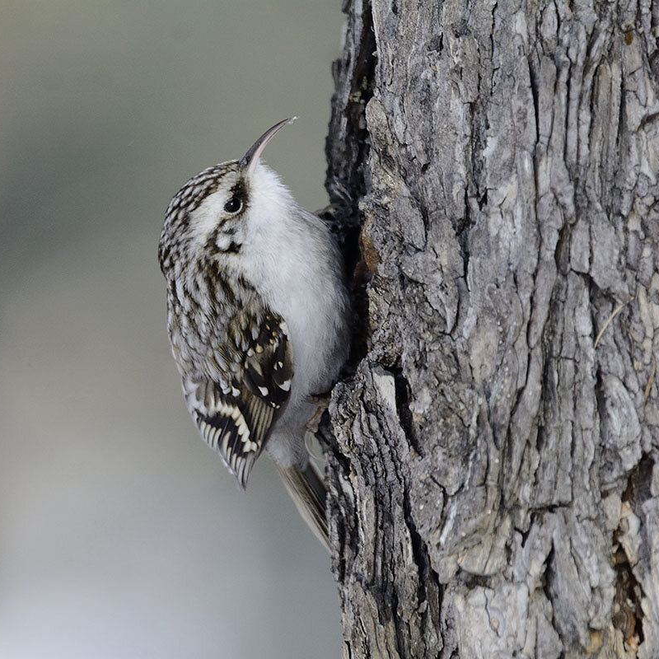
Give the depth of the bird at pixel (256,318) relative to the camera. Report lengths in cm.
Answer: roughly 28.1 cm
Tell me which of point (97,287) and point (516,501) sits nearer to the lens.
Answer: point (516,501)
Estimate depth: point (507,428). Report lengths in cm.
Answer: roughly 21.0 cm
